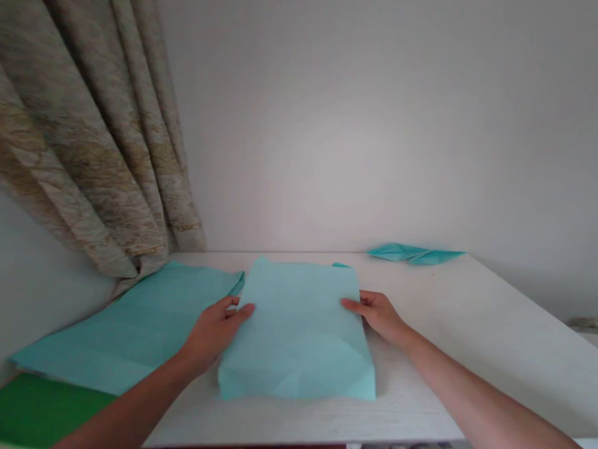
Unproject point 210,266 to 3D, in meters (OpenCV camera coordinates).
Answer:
(-0.235, 0.149, 0.581)

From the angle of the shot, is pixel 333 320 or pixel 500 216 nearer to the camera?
pixel 333 320

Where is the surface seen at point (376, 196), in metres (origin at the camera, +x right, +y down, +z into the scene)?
(0.225, -0.107, 0.591)

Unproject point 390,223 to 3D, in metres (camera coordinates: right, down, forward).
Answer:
(0.276, -0.003, 0.613)

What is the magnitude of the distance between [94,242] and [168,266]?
0.260 metres

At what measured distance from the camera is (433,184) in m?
0.610

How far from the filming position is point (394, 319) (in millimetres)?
337

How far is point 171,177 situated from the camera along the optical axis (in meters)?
0.455

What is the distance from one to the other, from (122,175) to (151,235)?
0.529 ft

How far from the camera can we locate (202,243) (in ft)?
2.070

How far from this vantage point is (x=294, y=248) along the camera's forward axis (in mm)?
621

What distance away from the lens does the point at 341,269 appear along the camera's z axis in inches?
17.03

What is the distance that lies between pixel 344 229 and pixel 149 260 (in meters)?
0.486

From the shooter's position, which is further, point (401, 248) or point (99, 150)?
point (401, 248)

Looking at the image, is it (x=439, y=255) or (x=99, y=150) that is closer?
(x=99, y=150)

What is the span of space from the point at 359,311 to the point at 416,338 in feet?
0.301

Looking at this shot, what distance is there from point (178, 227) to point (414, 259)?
0.655 metres

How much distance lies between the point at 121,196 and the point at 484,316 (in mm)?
720

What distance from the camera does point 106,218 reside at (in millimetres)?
383

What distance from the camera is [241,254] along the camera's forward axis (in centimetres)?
63.2

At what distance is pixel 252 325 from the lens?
0.333 meters
